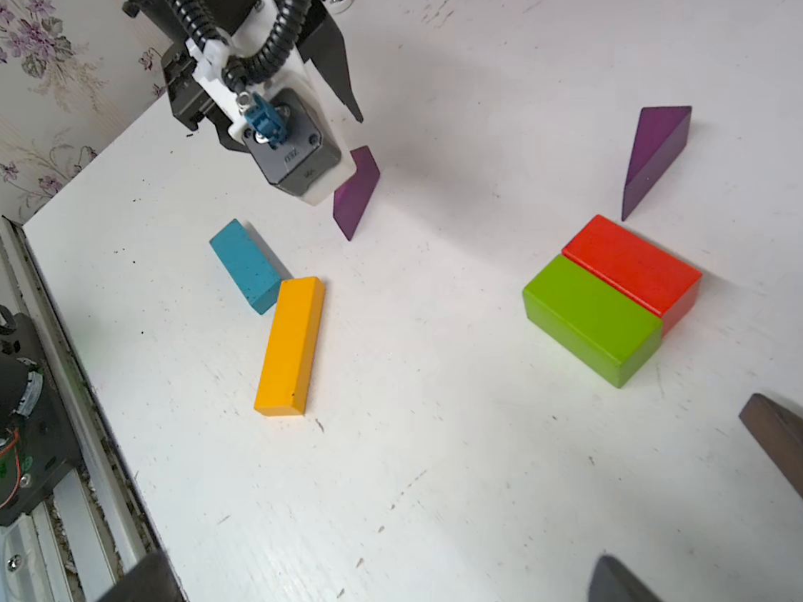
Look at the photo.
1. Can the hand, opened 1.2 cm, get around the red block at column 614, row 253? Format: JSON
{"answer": false}
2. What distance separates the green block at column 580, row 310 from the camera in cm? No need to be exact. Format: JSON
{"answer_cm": 24}
